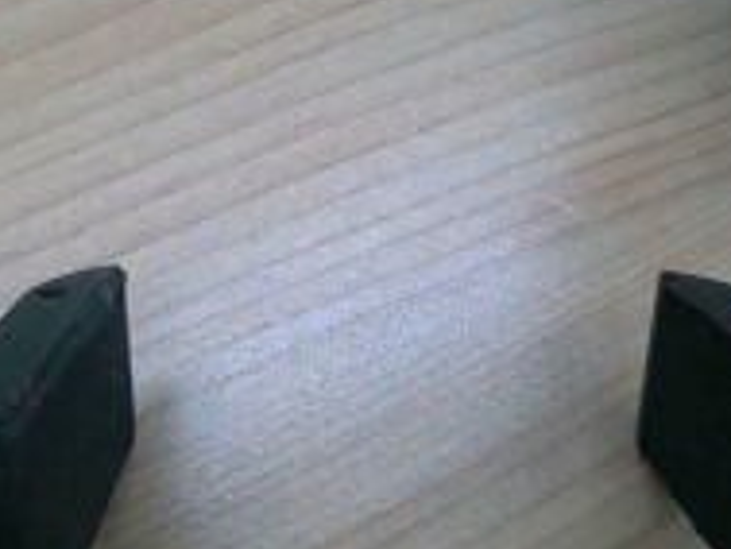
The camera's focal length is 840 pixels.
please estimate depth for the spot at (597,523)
About 10.2 centimeters.
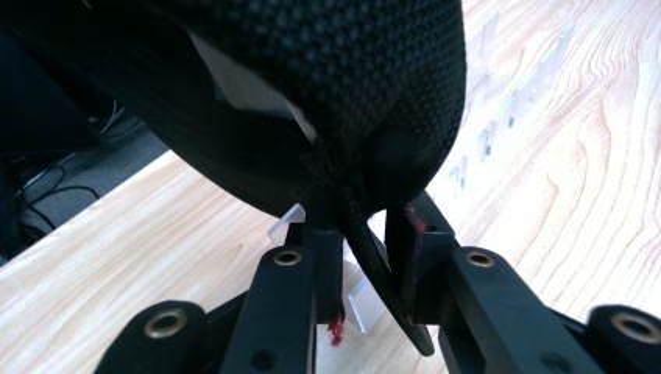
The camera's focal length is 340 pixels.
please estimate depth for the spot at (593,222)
About 23.6 centimeters.
